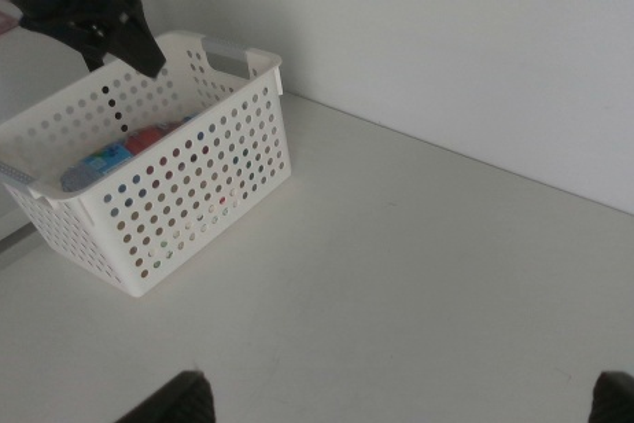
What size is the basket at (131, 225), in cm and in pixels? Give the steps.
Real span ≈ 30.1 cm
Opposite edges: (40, 232), (265, 52)
Span in the image = √((265 - 40)² + (232 - 52)²) = 288 px
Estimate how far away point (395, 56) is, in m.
0.70
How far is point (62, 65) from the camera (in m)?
1.00
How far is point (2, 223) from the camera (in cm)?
71.5
